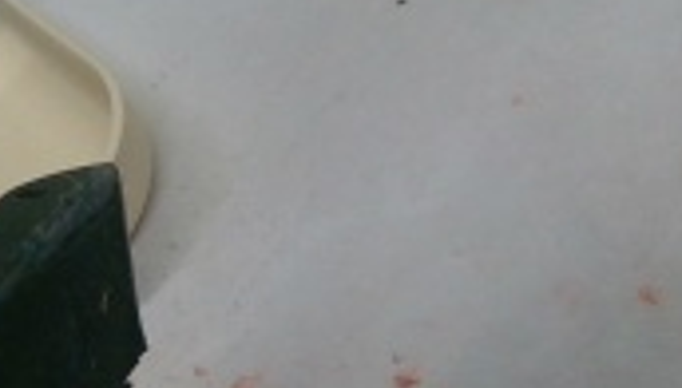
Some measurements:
- The spot at pixel 342,164 nearer to the lens than the spot at pixel 438,291?
Options: No | Yes
- No
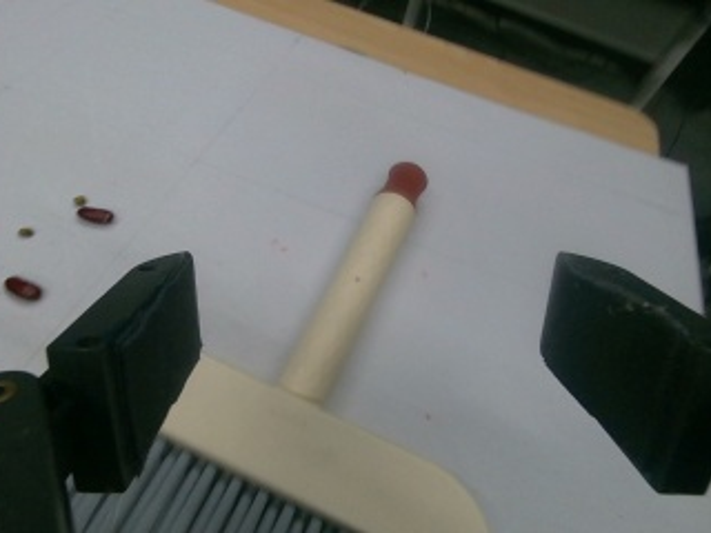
- The spot at pixel 94,447 nearer to the lens than the spot at pixel 683,132?
Options: Yes | No
- Yes
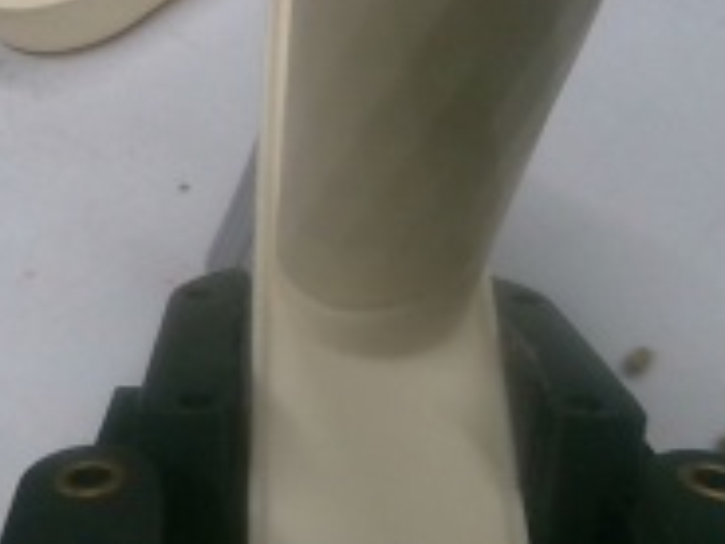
- The spot at pixel 388,344 nearer to the lens than the spot at pixel 640,258?
Options: Yes | No
- Yes
